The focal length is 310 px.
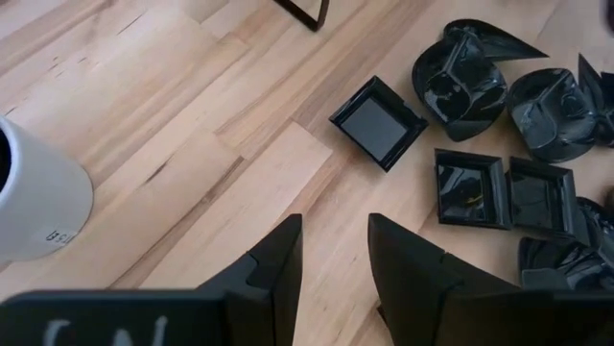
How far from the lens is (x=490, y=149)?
0.280m

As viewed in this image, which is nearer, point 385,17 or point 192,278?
point 192,278

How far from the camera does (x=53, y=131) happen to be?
0.733 ft

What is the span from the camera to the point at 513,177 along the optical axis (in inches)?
10.40

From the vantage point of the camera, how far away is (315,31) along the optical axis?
286 mm

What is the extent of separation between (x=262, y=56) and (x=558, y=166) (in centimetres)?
29.1

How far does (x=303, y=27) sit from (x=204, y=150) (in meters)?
0.148

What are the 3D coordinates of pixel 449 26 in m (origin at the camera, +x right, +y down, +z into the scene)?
(0.142, -0.151, 0.312)

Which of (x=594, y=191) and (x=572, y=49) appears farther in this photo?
(x=572, y=49)

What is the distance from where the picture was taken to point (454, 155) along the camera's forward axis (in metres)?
0.257

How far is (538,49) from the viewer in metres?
0.329

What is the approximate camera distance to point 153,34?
25.9 centimetres

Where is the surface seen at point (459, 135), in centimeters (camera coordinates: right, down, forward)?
(12.2, -3.3, 25.1)

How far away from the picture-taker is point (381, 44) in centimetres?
29.5

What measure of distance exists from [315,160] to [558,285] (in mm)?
206

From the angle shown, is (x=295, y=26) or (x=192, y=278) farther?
(x=295, y=26)

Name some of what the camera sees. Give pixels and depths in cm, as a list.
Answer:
- black square plate (378, 122): 25.8 cm

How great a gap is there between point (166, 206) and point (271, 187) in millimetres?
76
